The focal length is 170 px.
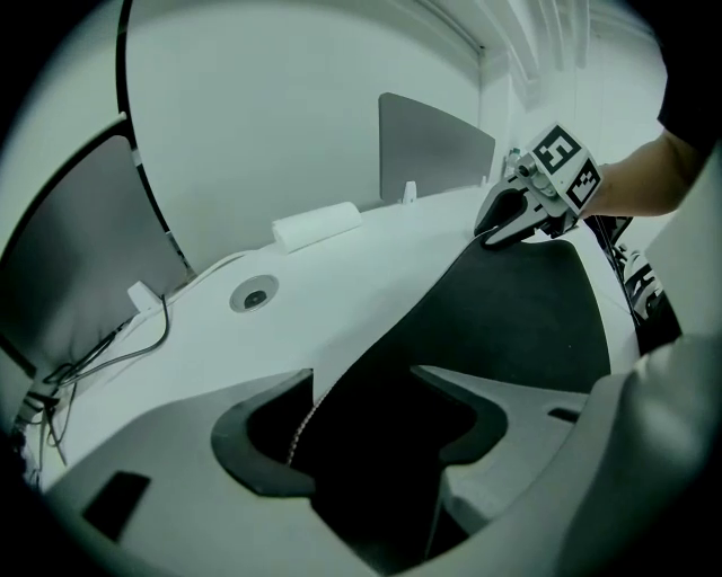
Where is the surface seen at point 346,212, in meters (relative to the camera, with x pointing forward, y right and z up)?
(0.298, -0.028, 0.139)

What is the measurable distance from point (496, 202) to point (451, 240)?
0.096 m

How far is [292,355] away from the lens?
0.135 meters

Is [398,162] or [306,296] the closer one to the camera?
[306,296]

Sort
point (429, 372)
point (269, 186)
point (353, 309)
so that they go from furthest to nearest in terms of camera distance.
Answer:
point (269, 186) > point (353, 309) > point (429, 372)

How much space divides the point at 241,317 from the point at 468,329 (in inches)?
8.76

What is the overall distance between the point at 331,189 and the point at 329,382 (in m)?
0.487

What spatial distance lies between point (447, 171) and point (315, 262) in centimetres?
52.8

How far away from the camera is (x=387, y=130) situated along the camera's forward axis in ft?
0.891

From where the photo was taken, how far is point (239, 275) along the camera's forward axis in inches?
8.75

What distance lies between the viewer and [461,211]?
1.249ft

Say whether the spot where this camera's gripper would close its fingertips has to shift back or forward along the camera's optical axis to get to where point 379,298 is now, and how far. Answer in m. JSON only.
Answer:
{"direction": "forward", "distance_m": 0.070}

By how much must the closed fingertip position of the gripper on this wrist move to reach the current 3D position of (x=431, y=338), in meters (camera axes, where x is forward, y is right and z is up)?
(0.006, 0.042, 0.016)

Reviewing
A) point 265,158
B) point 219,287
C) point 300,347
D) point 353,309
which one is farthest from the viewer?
point 265,158

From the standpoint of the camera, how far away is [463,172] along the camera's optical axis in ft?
1.689

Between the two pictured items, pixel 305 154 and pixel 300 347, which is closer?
pixel 300 347

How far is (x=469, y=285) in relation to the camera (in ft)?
0.587

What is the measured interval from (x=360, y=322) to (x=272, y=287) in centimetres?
12.3

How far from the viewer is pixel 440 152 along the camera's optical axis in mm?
389

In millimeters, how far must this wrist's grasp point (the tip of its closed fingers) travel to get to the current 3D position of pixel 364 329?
45

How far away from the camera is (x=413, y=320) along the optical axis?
0.152m

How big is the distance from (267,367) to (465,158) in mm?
789

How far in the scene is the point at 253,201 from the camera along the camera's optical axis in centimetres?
34.7

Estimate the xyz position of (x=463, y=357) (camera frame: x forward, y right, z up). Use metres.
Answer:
(0.106, 0.072, -0.050)

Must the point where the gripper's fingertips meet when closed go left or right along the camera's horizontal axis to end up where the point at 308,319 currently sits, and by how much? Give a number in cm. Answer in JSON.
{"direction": "left", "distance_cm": 6.1}

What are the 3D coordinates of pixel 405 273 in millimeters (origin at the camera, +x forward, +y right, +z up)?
(209, 54, 18)
